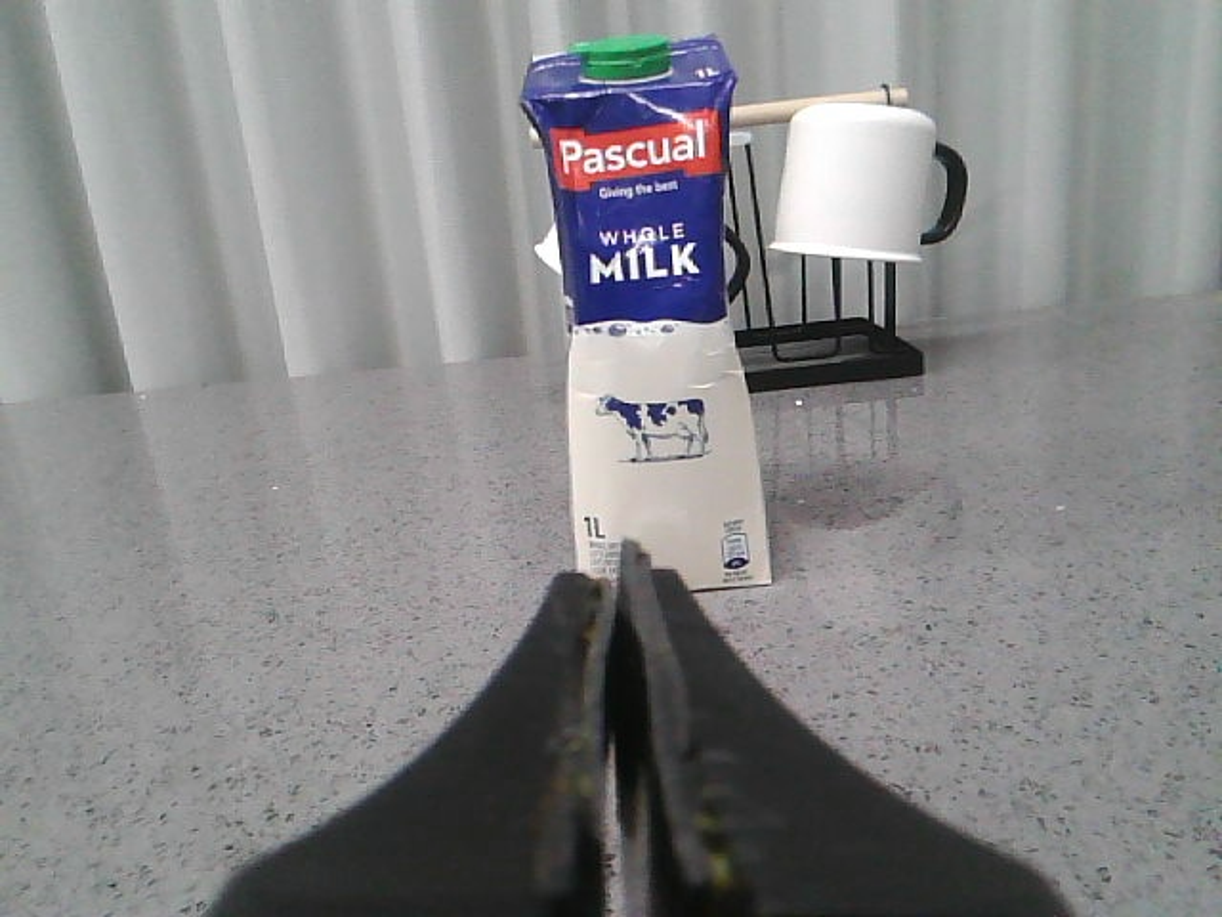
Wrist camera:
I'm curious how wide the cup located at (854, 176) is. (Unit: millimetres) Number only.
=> 88
